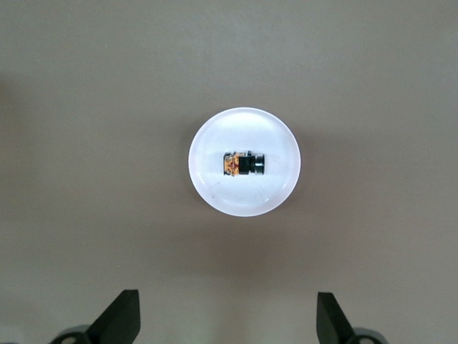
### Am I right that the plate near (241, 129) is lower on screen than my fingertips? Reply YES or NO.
NO

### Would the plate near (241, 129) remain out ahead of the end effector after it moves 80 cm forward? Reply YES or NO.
NO

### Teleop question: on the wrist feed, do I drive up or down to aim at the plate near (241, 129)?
up

